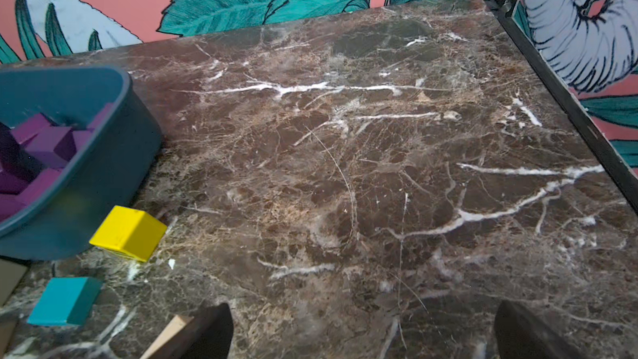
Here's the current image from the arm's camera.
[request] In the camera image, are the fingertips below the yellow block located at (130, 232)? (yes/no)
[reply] yes
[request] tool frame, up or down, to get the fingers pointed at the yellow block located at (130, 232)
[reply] down
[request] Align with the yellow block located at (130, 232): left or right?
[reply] left
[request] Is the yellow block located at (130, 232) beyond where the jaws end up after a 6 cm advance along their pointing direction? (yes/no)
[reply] yes
